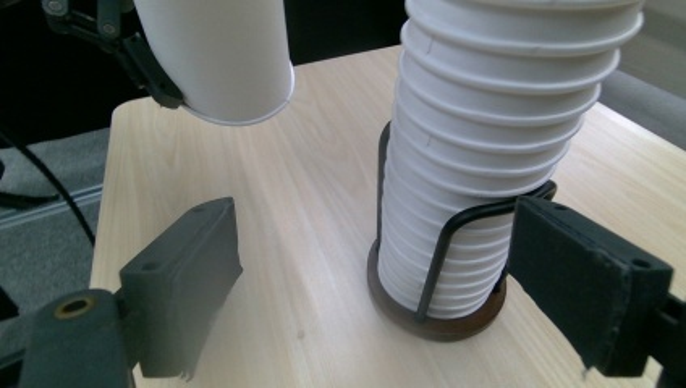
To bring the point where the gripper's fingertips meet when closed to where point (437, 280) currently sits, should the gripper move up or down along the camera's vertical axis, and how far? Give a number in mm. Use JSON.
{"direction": "down", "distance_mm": 45}

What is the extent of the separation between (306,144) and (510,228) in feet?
0.902

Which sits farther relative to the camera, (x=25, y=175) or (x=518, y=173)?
(x=25, y=175)

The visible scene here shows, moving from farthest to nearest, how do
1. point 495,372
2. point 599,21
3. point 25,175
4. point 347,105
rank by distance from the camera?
point 25,175, point 347,105, point 495,372, point 599,21

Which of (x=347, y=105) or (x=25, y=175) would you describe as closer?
(x=347, y=105)

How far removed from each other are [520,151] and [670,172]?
34.3cm

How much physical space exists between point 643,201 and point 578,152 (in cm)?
7.9

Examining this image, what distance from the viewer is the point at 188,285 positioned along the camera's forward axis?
0.221 ft

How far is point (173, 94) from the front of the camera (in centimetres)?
19.3

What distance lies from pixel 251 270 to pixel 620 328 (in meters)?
0.268

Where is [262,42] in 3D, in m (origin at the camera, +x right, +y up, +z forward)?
(-0.040, 0.076, 0.177)

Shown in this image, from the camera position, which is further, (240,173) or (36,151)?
(36,151)

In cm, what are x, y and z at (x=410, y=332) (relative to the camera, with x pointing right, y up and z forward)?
(4.9, -10.1, 25.4)

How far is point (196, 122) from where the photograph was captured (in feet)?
1.499

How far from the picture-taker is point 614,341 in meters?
0.066

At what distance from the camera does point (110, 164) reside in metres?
0.406

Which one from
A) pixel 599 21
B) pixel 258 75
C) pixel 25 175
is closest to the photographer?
pixel 599 21

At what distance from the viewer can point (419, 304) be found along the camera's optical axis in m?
0.230

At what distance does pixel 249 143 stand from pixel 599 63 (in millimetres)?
361

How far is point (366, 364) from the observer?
0.789 feet

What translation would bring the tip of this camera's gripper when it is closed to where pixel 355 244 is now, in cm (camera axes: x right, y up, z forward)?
(0.2, -3.9, 19.9)

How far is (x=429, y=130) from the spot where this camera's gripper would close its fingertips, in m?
0.062

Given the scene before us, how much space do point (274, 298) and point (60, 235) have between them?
1.293 m

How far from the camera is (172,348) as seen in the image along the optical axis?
6.5cm

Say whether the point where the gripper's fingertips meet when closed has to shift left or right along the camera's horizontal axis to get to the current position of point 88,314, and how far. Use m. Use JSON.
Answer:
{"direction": "left", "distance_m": 0.050}

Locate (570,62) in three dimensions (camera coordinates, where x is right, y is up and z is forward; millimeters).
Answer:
(78, 45, 120)

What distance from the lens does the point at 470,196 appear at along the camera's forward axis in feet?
0.542
